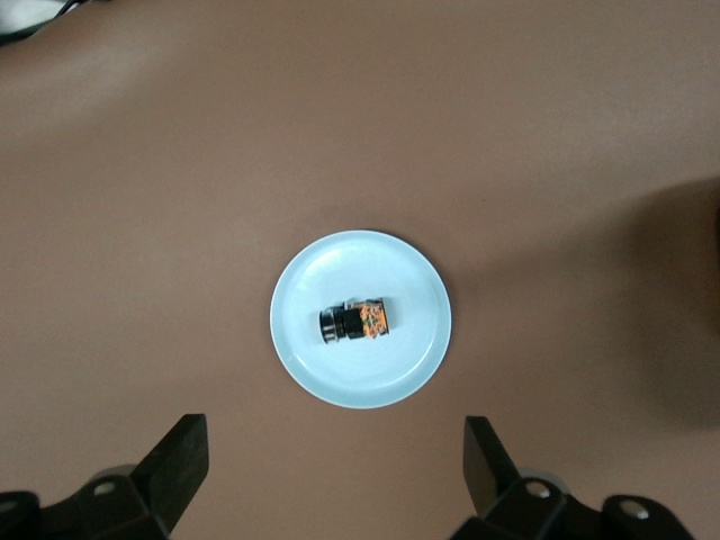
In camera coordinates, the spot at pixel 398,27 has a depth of four hundred twenty-three millimetres.
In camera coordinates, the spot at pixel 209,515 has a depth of five hundred four millimetres.
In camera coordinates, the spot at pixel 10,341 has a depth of four hundred ninety-three millimetres.
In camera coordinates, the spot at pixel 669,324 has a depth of four hundred forty-two millimetres.
